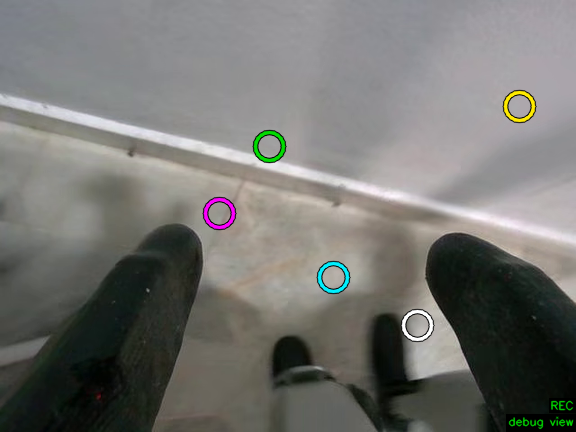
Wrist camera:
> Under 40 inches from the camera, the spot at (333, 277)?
yep
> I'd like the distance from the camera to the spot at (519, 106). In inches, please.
Measured from the camera, the spot at (519, 106) is 13.1 inches away.
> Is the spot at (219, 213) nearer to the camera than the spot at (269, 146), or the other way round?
Between the spot at (269, 146) and the spot at (219, 213), the one that comes first in depth is the spot at (269, 146).
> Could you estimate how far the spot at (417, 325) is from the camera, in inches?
Measured from the camera, the spot at (417, 325) is 26.8 inches away.
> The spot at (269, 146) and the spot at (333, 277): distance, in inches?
A straight line from the spot at (269, 146) to the spot at (333, 277) would be 11.0 inches long.
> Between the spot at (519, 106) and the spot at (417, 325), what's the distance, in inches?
The straight-line distance between the spot at (519, 106) and the spot at (417, 325) is 18.3 inches.
